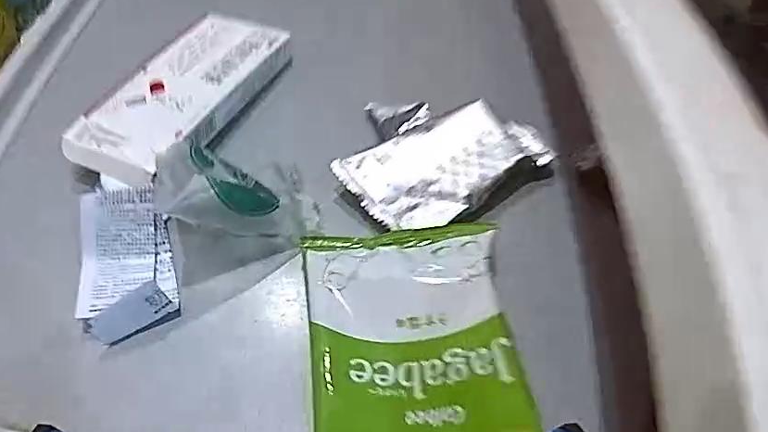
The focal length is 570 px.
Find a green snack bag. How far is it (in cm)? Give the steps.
Position in the image: (418, 387)
Edges: (309, 367), (515, 349)
Size in pixels = sqrt((515 - 309)^2 + (367 - 349)^2) = 207 px
Physical size: about 8.7 cm
Depth = focal length * physical size / size in pixels = 570 * 8.7 / 207 = 24.0 cm
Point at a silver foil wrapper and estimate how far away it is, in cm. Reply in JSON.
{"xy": [441, 164], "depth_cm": 28.9}
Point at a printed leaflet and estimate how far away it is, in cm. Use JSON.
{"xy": [126, 247], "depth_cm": 27.3}
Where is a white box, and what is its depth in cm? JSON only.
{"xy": [172, 90], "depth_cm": 31.6}
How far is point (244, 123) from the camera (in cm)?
33.5
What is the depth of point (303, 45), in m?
0.379
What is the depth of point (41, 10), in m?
0.825
